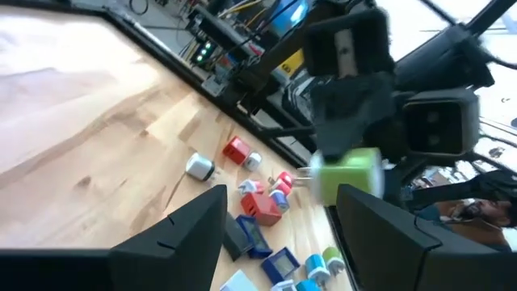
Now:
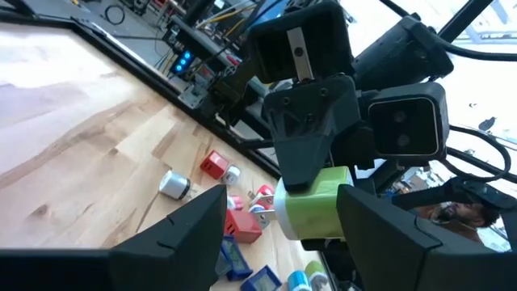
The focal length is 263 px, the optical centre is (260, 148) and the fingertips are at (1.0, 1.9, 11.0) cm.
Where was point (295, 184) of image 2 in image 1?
[332, 154]
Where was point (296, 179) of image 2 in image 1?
[333, 152]
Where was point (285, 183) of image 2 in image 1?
[324, 153]
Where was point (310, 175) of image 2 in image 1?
[343, 151]
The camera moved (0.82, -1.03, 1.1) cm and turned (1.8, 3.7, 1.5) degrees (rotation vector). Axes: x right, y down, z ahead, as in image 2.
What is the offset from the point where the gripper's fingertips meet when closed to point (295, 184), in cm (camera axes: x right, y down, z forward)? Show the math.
Same point in image 1: (332, 154)
Lens distortion: small
Corrected for the turn = (332, 154) rotated by (-1.8, -3.7, -1.5) degrees = (314, 160)
Shift in y = 160 - 184 = -24 px
Pixels from centre = 160 - 148 = 12 px
Depth = (focal length * move down - pixels from centre * move ahead) / shift = (263 * (-1.03) - 12 * 1.1) / (-24) = (-270.89 - 13.2) / (-24) = -284.09 / (-24) = 11.8 cm
Right of the camera = (x - centre x) * depth / focal length = (295 - 260) * 11.8 / 263 = 1.6 cm
Down from the camera = (y - centre y) * depth / focal length = (184 - 148) * 11.8 / 263 = 1.6 cm
Offset = (right, down, depth) - fingertips = (1.6, 1.6, 11.8) - (1.0, 1.9, 11.0) = (0.6, -0.3, 0.8) cm
Would the fingertips close on that exact spot? maybe
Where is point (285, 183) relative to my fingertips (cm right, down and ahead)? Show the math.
Same point in image 1: (324, 153)
Lens distortion: small
Corrected for the turn = (324, 153) rotated by (-1.8, -3.7, -1.5) degrees = (307, 160)
Shift in y = 160 - 183 = -23 px
Pixels from centre = 160 - 148 = 12 px
Depth = (focal length * move down - pixels from centre * move ahead) / shift = (263 * (-1.03) - 12 * 1.1) / (-23) = (-270.89 - 13.2) / (-23) = -284.09 / (-23) = 12.4 cm
Right of the camera = (x - centre x) * depth / focal length = (285 - 260) * 12.4 / 263 = 1.2 cm
Down from the camera = (y - centre y) * depth / focal length = (183 - 148) * 12.4 / 263 = 1.7 cm
Offset = (right, down, depth) - fingertips = (1.2, 1.7, 12.4) - (1.0, 1.9, 11.0) = (0.2, -0.2, 1.4) cm
Would the fingertips close on that exact spot? maybe
